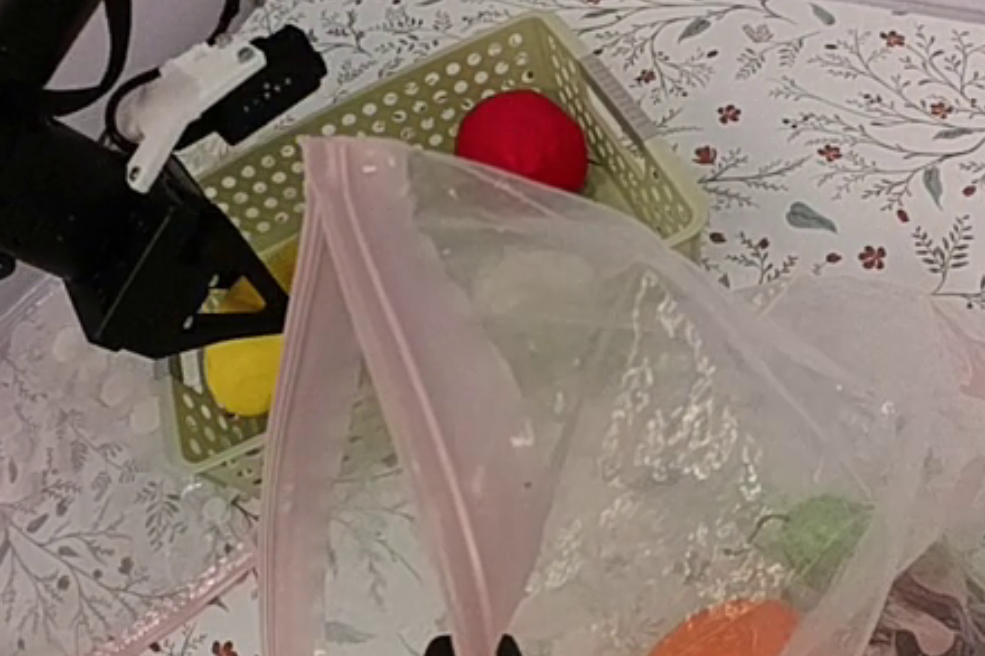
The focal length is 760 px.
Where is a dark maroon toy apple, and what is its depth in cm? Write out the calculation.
Pixel: (520, 133)
Opposite edges: (468, 114), (587, 153)
Size in pixels = √((587 - 468)² + (153 - 114)²) = 125 px
Actual size ≈ 7.3 cm
Depth = focal length × actual size / size in pixels = 760 × 7.3 / 125 = 44.4 cm
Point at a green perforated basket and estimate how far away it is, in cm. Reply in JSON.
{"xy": [417, 108], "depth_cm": 49.0}
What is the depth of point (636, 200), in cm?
43.5
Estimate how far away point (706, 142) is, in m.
0.471
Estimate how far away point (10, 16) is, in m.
0.207
